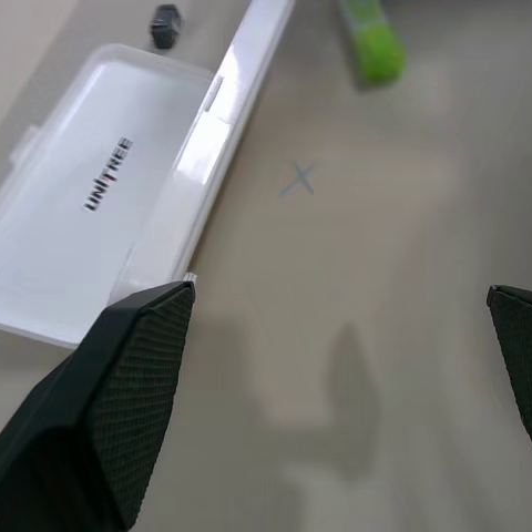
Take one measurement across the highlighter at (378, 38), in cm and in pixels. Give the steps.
Real span ≈ 2.9 cm
Opposite edges: (351, 45), (396, 34)
Apparent span = √((396 - 351)² + (45 - 34)²) = 46 px
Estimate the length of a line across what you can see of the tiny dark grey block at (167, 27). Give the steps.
Real span ≈ 1.8 cm
Opposite edges: (150, 27), (180, 27)
Apparent span = 180 - 150 = 30 px
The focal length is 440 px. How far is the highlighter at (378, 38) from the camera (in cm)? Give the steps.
Distance = focal length · real span / apparent span = 440 · 2.9 / 46 = 27.7 cm
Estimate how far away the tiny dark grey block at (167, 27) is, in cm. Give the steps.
Distance = focal length · real span / apparent span = 440 · 1.8 / 30 = 26.4 cm
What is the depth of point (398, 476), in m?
0.166
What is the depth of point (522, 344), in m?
0.087
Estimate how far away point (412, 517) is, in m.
0.158
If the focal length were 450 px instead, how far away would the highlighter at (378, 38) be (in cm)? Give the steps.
Distance = focal length · real span / apparent span = 450 · 2.9 / 46 = 28.4 cm
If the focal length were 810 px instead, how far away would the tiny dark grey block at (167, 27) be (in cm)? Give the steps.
Distance = focal length · real span / apparent span = 810 · 1.8 / 30 = 48.6 cm
